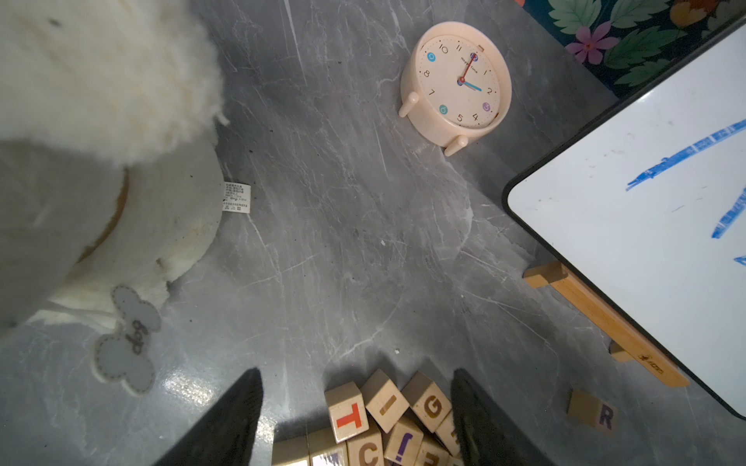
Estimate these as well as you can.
Compute the lateral displacement of the wooden stand seen at (597,319) from the center of the fingertips. Answer in mm. Positive means right.

247

Is the gripper going to be short of the wooden stand seen at (597,319) even after moving 200 millimetres in the direction it points?

Nope.

